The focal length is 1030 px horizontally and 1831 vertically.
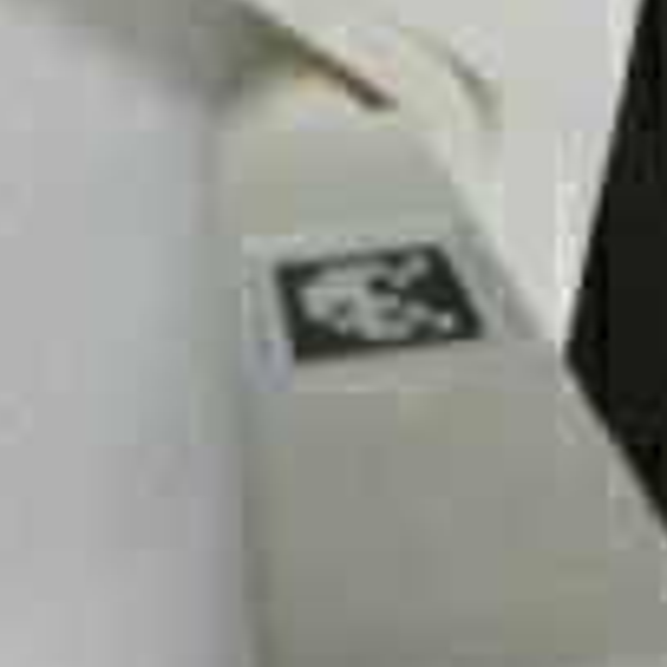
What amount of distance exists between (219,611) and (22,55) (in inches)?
2.71

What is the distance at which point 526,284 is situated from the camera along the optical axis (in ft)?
0.585

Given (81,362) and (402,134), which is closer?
(402,134)

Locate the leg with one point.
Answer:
(467, 657)

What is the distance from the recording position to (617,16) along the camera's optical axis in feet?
0.574

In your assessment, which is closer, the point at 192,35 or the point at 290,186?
the point at 290,186

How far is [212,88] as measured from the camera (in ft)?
0.616

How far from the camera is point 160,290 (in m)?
0.192

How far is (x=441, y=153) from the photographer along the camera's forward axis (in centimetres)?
17.1

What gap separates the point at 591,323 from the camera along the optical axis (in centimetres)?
21.4

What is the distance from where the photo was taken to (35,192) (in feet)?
0.608

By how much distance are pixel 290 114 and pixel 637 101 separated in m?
0.078

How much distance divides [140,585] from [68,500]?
0.016m

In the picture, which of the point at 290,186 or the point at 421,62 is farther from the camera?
the point at 421,62

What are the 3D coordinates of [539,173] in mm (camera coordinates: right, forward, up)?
(36, 176, 16)

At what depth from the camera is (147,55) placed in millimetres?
185

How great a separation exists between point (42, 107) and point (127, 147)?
15 mm

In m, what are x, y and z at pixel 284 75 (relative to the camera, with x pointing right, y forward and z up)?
(-0.008, 0.175, 0.025)
